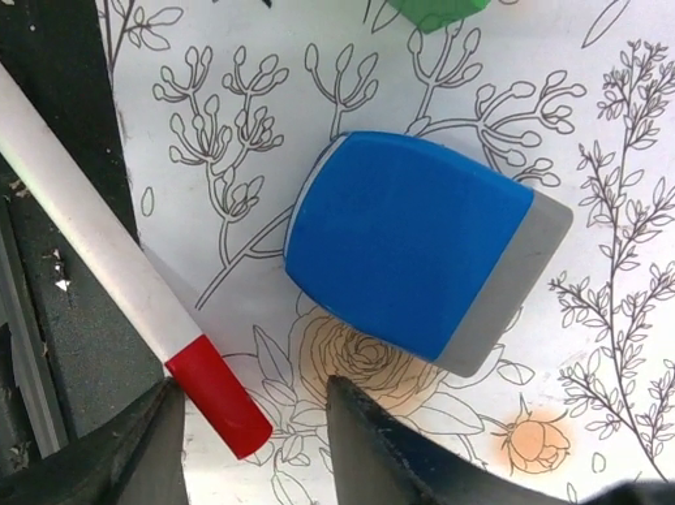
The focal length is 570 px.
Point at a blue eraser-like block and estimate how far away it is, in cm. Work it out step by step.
Location: (422, 240)
Edge pixels: (302, 190), (525, 298)
Apparent size = sqrt((525 - 302)^2 + (298 - 190)^2) = 248 px
Actual size ≈ 5.3 cm
Distance = focal length * actual size / apparent size = 570 * 5.3 / 248 = 12.2 cm
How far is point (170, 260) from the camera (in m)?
0.140
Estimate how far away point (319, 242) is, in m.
0.119
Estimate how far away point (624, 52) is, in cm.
12.4
